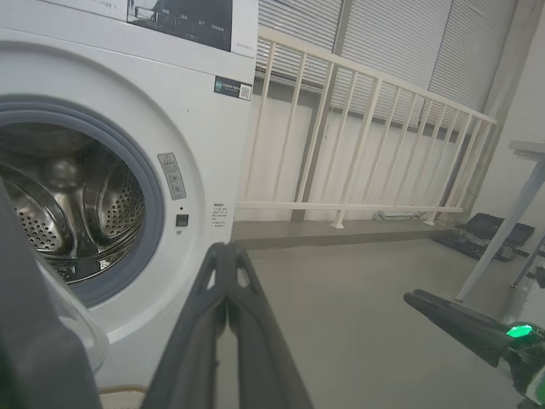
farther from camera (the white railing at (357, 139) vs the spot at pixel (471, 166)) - the spot at pixel (471, 166)
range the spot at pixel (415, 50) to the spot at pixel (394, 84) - 0.39 m
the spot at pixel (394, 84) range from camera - 1.51 m
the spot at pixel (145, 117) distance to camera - 0.39 m
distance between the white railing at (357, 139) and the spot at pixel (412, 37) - 0.67 m
